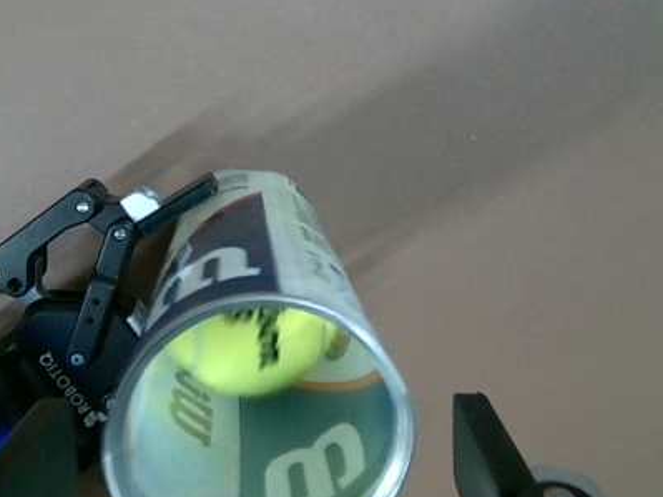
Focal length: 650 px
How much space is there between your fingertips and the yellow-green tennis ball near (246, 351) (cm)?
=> 5.6
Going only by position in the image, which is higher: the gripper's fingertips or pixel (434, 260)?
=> pixel (434, 260)
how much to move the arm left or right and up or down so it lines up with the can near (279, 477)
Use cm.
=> 0.2 right, 3.6 down
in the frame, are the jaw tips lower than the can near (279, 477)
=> no
